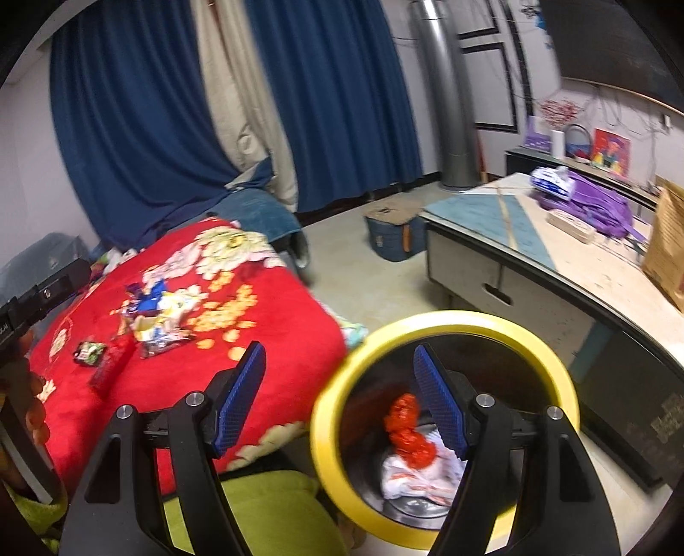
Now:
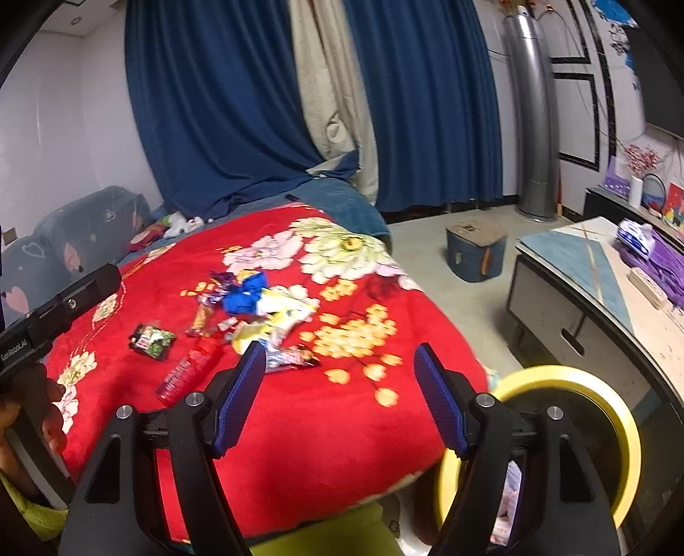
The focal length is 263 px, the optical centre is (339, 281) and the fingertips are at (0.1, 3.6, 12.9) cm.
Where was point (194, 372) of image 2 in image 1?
[113, 363]
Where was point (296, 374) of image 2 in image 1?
[179, 349]
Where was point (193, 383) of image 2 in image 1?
[114, 371]
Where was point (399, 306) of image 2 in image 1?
[261, 282]
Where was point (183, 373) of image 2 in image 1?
[105, 365]
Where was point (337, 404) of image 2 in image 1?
[201, 364]
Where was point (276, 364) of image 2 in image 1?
[164, 344]
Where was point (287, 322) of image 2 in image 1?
[177, 312]
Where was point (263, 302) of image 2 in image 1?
[162, 302]
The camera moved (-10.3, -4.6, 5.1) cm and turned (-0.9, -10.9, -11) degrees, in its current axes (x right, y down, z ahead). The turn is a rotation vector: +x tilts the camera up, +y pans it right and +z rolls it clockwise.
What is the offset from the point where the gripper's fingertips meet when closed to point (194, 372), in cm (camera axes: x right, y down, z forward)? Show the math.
Match in image 1: (113, 363)
Lens distortion: significant, but it mostly cancels in the depth
Without the rotation = (113, 363) rotated by (0.9, 10.9, 11) degrees = (180, 314)
Parallax in y = 314 − 372 = -58 px
Pixels from centre = 314 − 281 = 33 px
Depth = (focal length × move down − pixels from centre × move ahead) / parallax = (263 × (-4.6) − 33 × 5.1) / (-58) = (-1209.8 − 168.3) / (-58) = -1378.1 / (-58) = 23.8 cm
Right of the camera ≈ -15.6 cm
Down from the camera ≈ 9.8 cm
From the fingertips = (right, down, depth) − fingertips = (-15.6, 9.8, 23.8) − (0.1, 3.6, 12.9) = (-15.7, 6.2, 10.9) cm
If I closed now, would that point be between the fingertips? no
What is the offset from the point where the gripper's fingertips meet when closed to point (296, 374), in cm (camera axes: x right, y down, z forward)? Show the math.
Match in image 1: (179, 349)
Lens distortion: too large to triangulate
Depth by eye ≈ 23.6 cm
Right of the camera ≈ -4.1 cm
Down from the camera ≈ 8.9 cm
From the fingertips = (right, down, depth) − fingertips = (-4.1, 8.9, 23.6) − (0.1, 3.6, 12.9) = (-4.2, 5.3, 10.7) cm
If I closed now, would that point be between the fingertips? no
